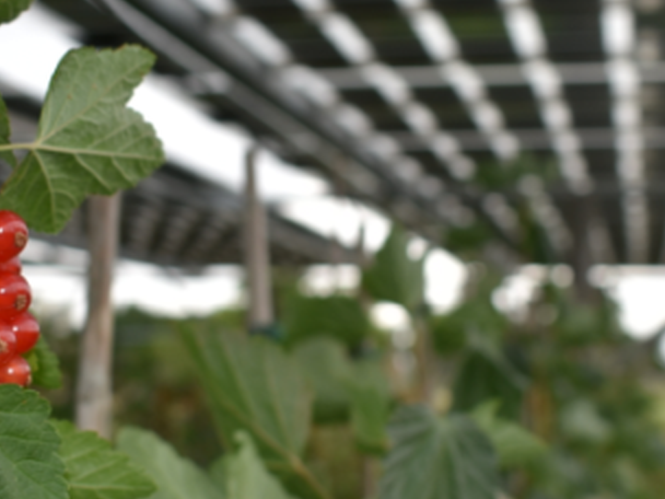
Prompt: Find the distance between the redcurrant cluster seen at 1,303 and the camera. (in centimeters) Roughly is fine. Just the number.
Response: 27

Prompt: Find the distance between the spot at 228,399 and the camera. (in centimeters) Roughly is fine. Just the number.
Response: 52

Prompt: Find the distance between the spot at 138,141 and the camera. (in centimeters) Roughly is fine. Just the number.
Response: 29

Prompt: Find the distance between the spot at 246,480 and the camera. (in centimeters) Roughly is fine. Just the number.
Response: 45

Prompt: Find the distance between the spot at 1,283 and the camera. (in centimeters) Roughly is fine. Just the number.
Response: 27

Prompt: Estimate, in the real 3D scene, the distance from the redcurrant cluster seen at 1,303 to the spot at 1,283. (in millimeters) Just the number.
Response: 4

